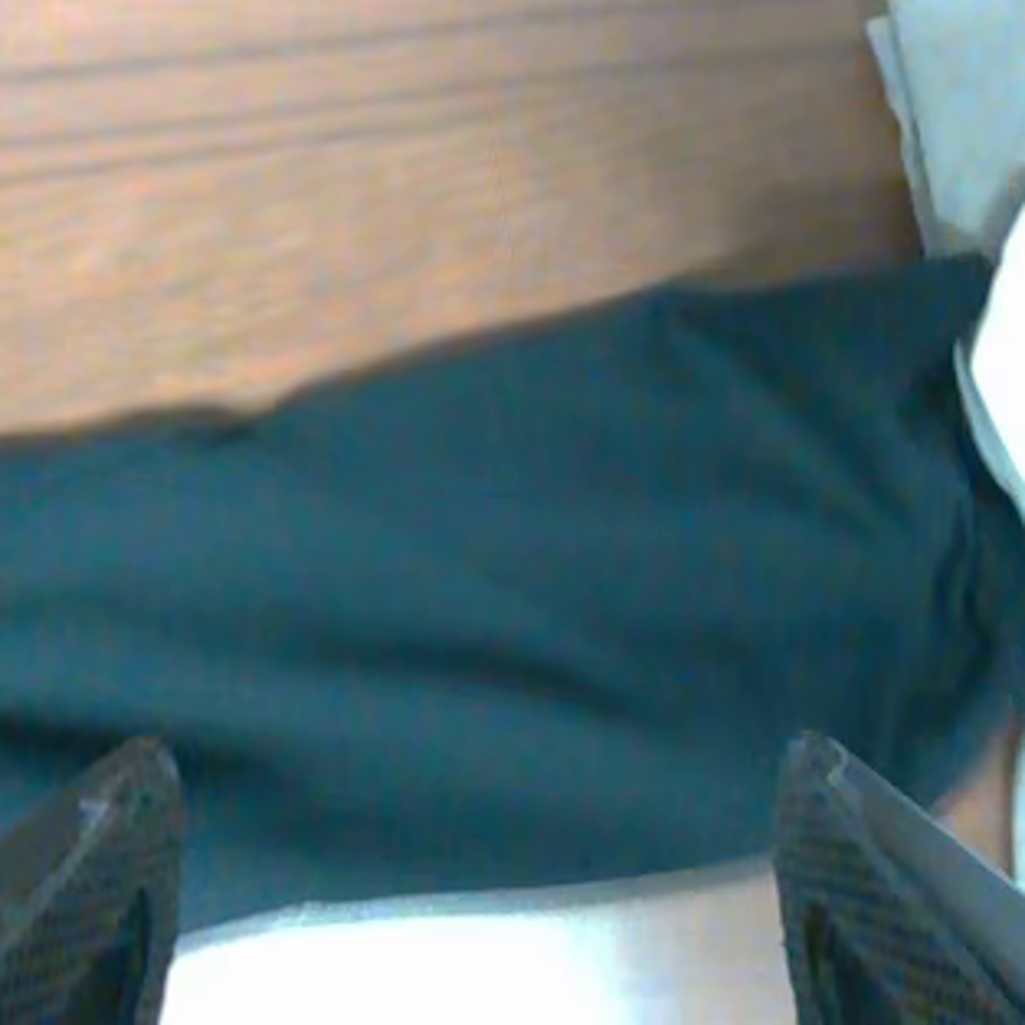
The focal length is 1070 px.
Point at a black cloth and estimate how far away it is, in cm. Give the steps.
Pixel: (473, 600)
Edge pixels: (198, 430), (272, 906)
Span in the image = √((272 − 198)² + (906 − 430)²) = 482 px
Physical span ≈ 12.4 cm
Depth = focal length × physical span ÷ span in the image = 1070 × 12.4 ÷ 482 = 27.5 cm
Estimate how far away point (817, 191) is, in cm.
26.9
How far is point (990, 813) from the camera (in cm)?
24.4
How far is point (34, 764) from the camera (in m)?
0.282
